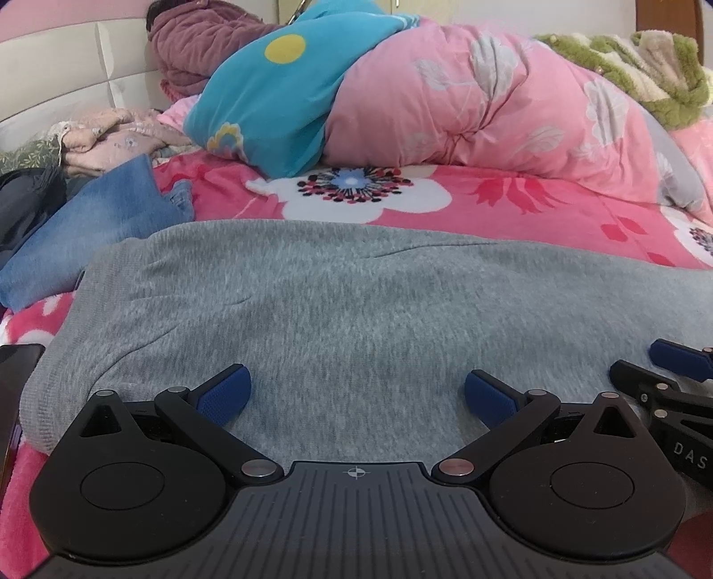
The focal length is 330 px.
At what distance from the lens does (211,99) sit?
0.394 m

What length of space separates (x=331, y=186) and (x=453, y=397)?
1.009 feet

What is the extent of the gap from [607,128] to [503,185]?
212 mm

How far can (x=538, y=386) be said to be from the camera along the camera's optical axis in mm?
145

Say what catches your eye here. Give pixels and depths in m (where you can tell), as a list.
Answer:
- grey knit garment (356, 303): 0.175 m
- dark phone (14, 382)

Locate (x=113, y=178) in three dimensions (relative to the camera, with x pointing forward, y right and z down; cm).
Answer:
(32.2, -31.0, -14.6)

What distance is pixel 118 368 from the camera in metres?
0.110

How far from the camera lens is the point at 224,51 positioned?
0.557 metres

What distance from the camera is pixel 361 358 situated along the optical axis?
5.93 inches

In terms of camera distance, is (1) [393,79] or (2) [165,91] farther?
(2) [165,91]

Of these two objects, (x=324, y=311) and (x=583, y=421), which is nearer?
(x=583, y=421)

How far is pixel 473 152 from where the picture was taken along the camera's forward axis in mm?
403

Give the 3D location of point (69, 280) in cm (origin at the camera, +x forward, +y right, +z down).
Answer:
(19.5, -23.2, -1.0)

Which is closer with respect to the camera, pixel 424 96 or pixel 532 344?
pixel 532 344

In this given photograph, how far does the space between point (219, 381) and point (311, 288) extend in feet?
0.260

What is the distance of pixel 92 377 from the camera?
0.100m

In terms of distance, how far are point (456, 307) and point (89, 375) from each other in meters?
0.183

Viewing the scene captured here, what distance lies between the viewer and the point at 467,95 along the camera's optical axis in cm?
35.5
